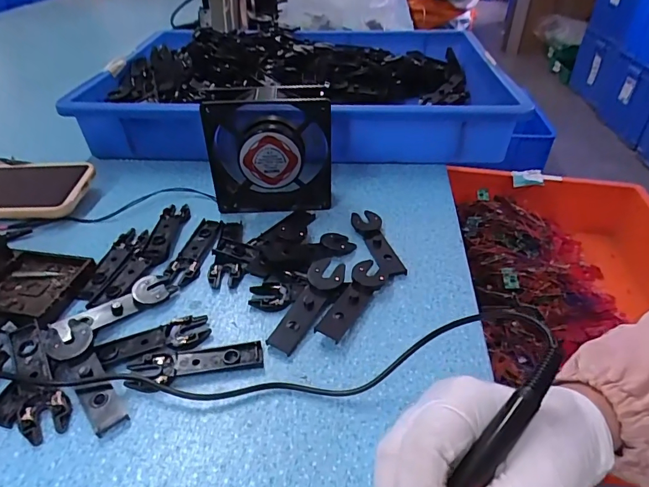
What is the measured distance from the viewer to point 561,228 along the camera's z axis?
0.946 metres

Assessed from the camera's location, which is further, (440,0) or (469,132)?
(440,0)

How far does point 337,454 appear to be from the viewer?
264 millimetres

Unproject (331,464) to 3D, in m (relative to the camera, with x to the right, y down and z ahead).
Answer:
(0.004, 0.131, 0.260)

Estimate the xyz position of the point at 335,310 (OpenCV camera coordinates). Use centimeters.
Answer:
(0.8, 5.2, 34.3)

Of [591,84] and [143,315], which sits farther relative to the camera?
[591,84]

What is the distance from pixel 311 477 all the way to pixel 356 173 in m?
0.355

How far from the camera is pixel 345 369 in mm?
311

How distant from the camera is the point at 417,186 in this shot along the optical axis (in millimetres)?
498

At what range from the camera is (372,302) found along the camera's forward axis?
0.361m

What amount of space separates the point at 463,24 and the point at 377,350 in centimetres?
186.6

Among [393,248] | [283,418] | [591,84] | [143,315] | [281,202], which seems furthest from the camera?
[591,84]

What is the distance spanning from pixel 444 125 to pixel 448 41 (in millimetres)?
332

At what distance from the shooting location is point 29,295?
0.360 metres

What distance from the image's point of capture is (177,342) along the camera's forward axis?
32.5 cm

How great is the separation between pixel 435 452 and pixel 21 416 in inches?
10.08

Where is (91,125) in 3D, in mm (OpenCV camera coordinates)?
(-277, -141, 521)

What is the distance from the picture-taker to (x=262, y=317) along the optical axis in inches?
13.74

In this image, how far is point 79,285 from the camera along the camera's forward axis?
14.44 inches

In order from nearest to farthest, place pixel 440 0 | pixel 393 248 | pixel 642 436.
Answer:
pixel 642 436 < pixel 393 248 < pixel 440 0

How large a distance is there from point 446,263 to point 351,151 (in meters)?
0.204

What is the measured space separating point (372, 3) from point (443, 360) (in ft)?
2.644

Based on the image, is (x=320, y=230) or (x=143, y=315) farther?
(x=320, y=230)
